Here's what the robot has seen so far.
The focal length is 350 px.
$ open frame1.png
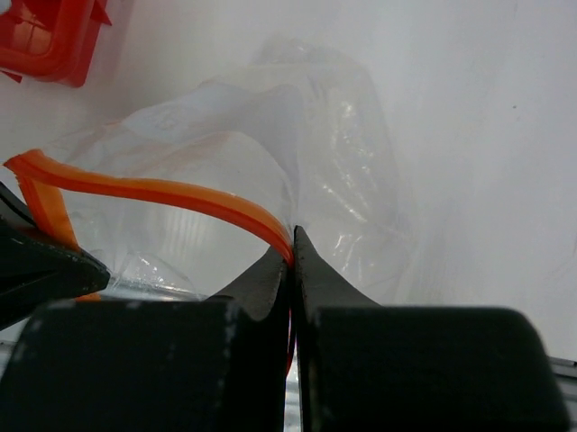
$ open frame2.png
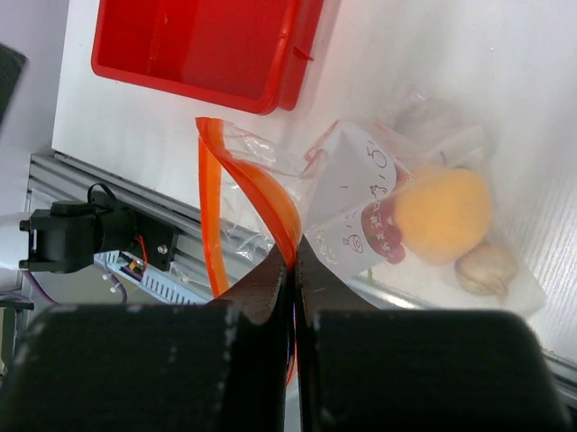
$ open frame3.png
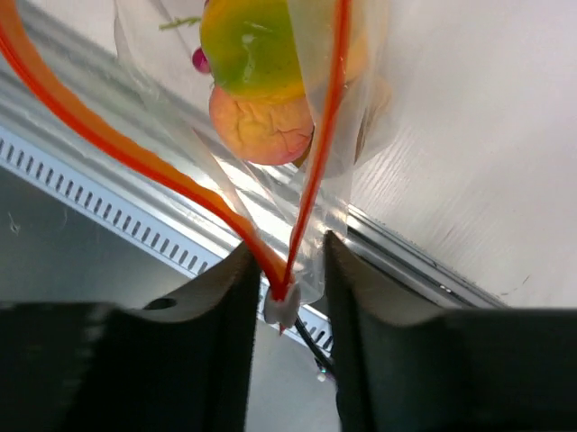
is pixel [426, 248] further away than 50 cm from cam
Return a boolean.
false
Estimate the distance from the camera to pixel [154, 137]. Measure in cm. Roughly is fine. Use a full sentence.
Pixel [154, 137] is at a depth of 34 cm.
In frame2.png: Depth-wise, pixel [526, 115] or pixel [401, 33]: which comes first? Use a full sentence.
Pixel [526, 115] and pixel [401, 33] differ in depth, and the closer of them is pixel [526, 115].
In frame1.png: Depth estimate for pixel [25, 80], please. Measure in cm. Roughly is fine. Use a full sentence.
The camera is separated from pixel [25, 80] by 31 cm.
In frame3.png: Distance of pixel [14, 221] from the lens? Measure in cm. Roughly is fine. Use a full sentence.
From the look of it, pixel [14, 221] is 38 cm from the camera.
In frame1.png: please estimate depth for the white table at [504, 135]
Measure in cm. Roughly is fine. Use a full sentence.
The depth at the white table at [504, 135] is 43 cm.
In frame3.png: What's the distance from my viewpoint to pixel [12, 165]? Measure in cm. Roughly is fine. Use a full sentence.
The depth at pixel [12, 165] is 37 cm.
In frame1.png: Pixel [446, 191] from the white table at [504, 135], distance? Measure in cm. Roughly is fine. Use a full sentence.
The estimated distance from the white table at [504, 135] to pixel [446, 191] is 11 cm.
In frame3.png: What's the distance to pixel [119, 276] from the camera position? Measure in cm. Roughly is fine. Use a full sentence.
The range from the camera to pixel [119, 276] is 39 cm.
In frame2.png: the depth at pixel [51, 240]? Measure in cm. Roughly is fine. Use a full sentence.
The distance between the lens and pixel [51, 240] is 42 cm.
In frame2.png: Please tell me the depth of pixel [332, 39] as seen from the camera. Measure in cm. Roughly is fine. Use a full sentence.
Relative to the camera, pixel [332, 39] sits at a depth of 39 cm.
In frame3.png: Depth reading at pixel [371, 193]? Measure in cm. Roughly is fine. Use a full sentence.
Pixel [371, 193] sits 34 cm from the camera.
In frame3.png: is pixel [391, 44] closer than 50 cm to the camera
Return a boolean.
true
